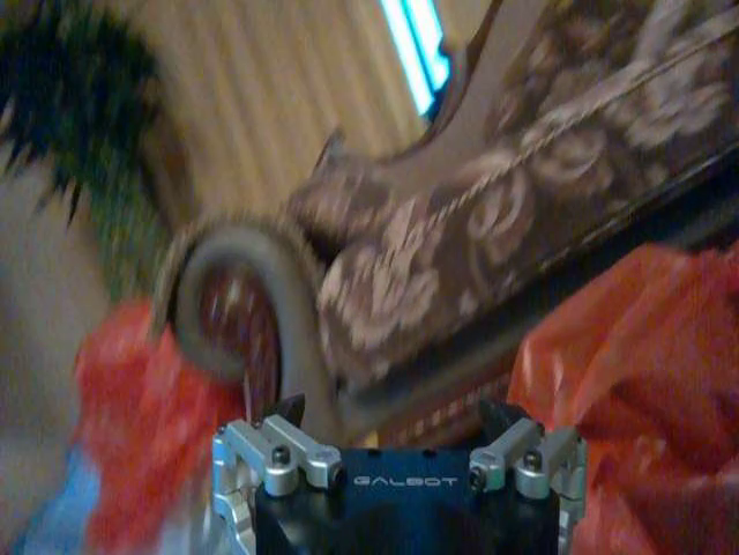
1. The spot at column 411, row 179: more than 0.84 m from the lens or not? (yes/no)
yes
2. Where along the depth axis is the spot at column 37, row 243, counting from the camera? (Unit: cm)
184.3
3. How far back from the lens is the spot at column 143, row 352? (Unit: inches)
42.8
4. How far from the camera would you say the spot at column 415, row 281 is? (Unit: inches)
28.7
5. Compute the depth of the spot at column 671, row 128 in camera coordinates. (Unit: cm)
70.7
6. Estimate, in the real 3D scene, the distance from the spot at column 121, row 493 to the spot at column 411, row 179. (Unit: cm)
129.0
